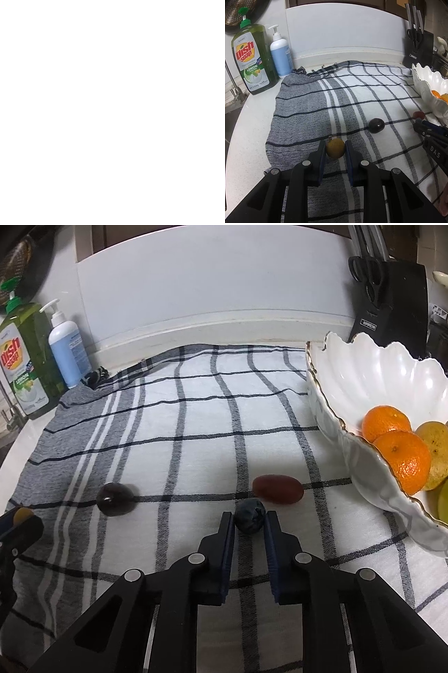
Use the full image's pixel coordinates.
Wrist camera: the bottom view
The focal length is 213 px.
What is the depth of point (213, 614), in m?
0.097
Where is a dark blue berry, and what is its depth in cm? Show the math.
Position in the image: (250, 515)
Opposite edges: (244, 534), (254, 497)
Span in the image = √((254 − 244)² + (534 − 497)²) = 38 px
Actual span ≈ 2.3 cm
Distance = focal length × actual span / span in the image = 213 × 2.3 / 38 = 12.9 cm
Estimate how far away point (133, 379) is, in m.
0.264
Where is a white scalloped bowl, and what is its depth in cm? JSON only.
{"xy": [365, 387], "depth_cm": 21.6}
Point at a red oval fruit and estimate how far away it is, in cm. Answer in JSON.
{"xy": [278, 489], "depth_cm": 13.5}
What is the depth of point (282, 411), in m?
0.207
